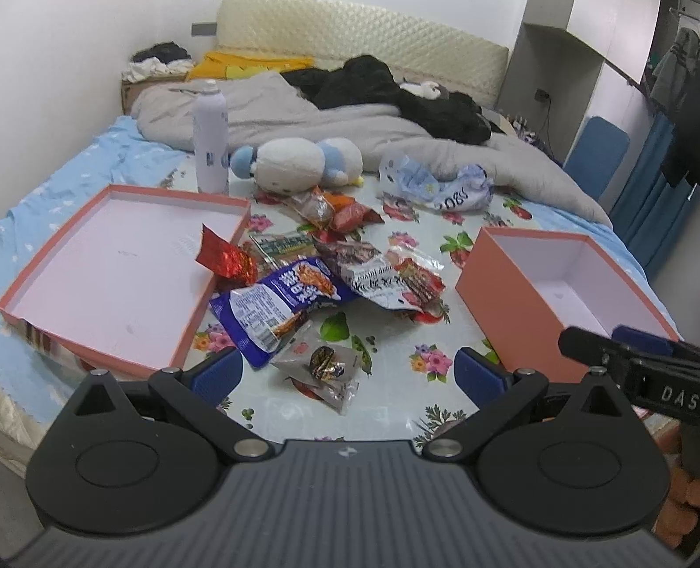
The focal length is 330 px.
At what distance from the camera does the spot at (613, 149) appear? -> approximately 126.6 cm
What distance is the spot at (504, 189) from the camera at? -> approximately 85.9 cm
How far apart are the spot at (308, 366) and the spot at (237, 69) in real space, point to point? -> approximately 164.1 cm
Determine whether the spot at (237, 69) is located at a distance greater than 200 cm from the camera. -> no
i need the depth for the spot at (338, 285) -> approximately 43.1 cm
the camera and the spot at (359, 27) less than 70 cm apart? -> no
